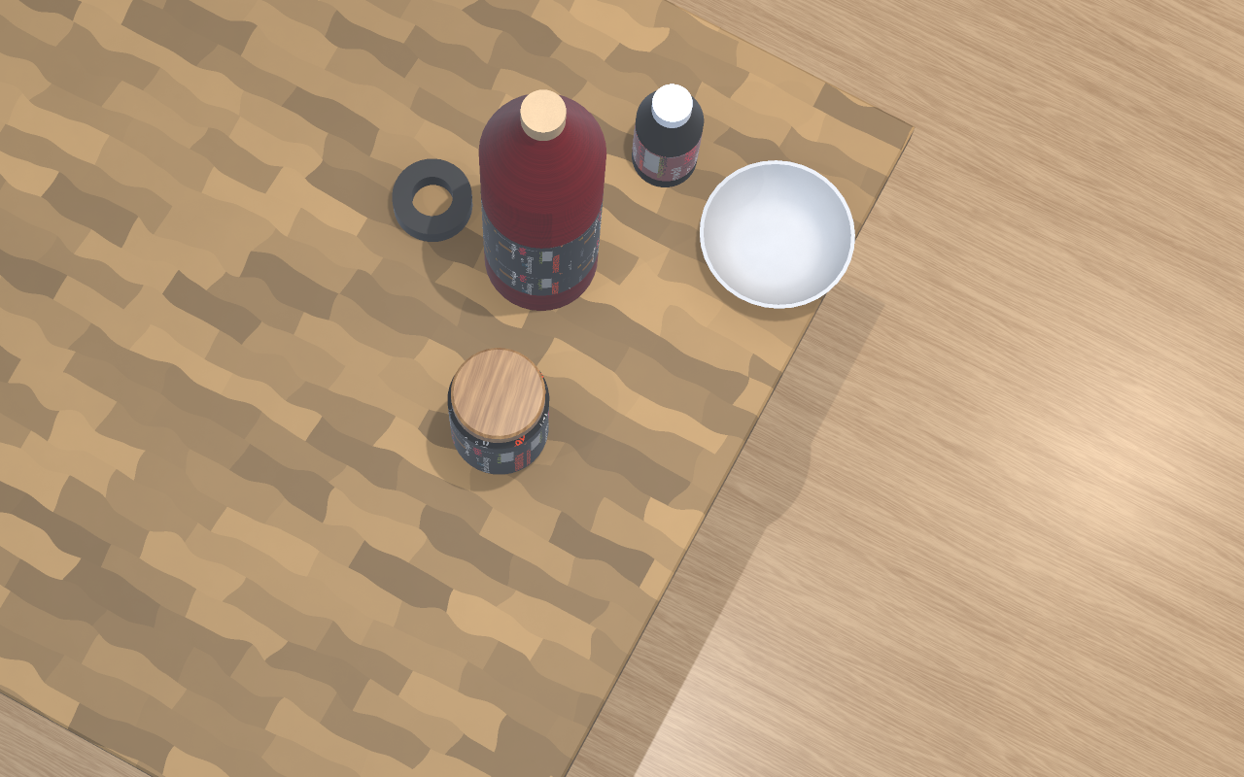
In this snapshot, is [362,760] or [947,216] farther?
[947,216]

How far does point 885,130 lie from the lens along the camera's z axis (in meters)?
2.00

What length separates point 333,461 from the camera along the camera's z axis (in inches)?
75.53

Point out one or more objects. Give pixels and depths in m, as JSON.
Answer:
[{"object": "bowl", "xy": [777, 234], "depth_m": 1.973}]

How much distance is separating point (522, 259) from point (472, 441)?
0.14 meters

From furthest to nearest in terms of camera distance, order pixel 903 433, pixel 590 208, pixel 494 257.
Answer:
pixel 903 433, pixel 494 257, pixel 590 208

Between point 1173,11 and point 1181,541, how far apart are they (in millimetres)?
611

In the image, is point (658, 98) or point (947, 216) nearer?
point (658, 98)

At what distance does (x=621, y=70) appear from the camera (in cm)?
200.8

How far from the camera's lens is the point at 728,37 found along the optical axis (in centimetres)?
201.9

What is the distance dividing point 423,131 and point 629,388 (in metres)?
0.26

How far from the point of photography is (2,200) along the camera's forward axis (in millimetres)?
1963

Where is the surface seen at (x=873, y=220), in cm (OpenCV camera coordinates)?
(27.6, -18.4, 278.4)

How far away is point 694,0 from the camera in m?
2.84

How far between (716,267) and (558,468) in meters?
0.20

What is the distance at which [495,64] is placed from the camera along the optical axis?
6.581 feet

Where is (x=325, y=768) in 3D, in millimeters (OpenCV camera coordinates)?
(-218, 279, 1859)

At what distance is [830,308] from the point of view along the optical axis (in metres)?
2.76
